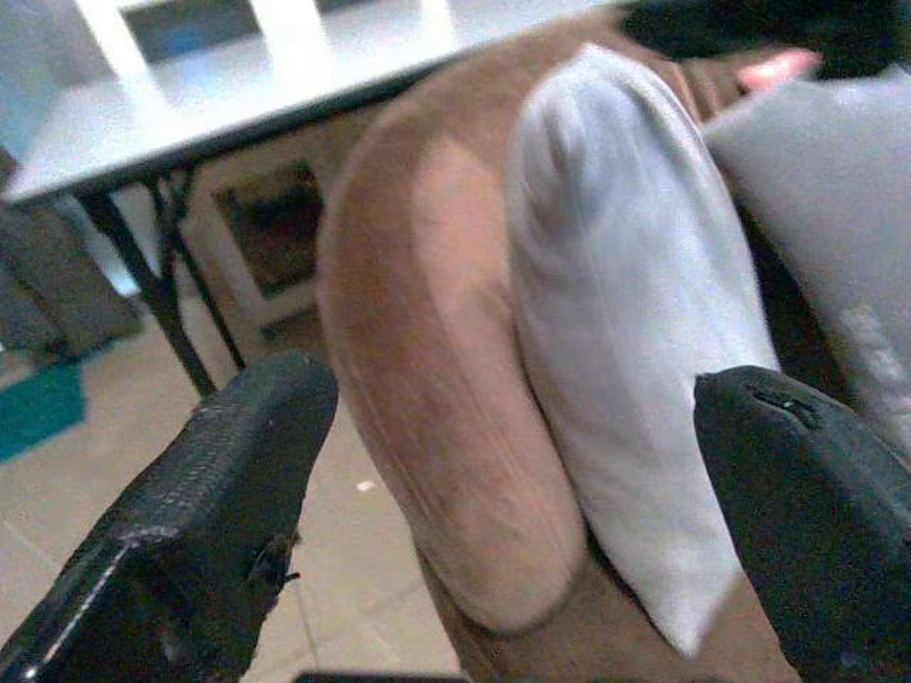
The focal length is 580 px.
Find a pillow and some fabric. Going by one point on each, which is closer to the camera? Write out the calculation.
Pillow: at (636, 295), depth ≈ 34.4 cm
Fabric: at (814, 157), depth ≈ 47.7 cm
Depths: 34.4 < 47.7
Answer: pillow
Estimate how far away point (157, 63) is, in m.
1.056
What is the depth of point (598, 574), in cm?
50.6
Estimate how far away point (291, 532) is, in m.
0.083
